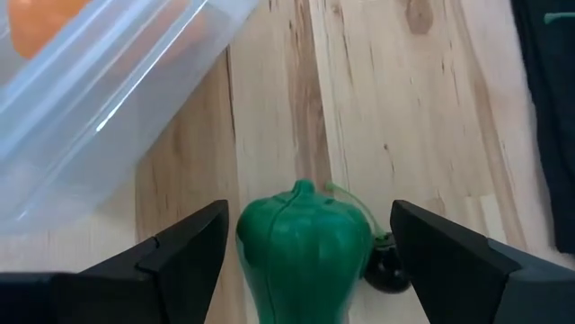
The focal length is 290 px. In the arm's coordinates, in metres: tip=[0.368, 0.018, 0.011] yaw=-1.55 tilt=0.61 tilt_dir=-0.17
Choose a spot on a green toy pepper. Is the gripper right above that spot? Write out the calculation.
Green toy pepper: pixel (304, 247)
Going straight down, the gripper lands at: (316, 215)
Gap right in the image ≈ -0.008 m
Gap up in the image ≈ -0.012 m
Image right, in the arm's axes = (cos(yaw), sin(yaw)) = (cos(-1.55), sin(-1.55)) = (0.021, -1.000)
Image up, in the arm's axes = (-sin(yaw), cos(yaw)) = (1.000, 0.021)
Move = gap right × image right + gap up × image up = -0.008 × (0.021, -1.000) + (-0.012) × (1.000, 0.021) = (-0.012, 0.008) m
New position = tip + move = (0.368, 0.018) + (-0.012, 0.008) = (0.356, 0.026) m
Length of the move = √((-0.012)² + 0.008²) = 0.014 m
Lined up (within 0.02 m)? 0.014 < 0.02, so yes
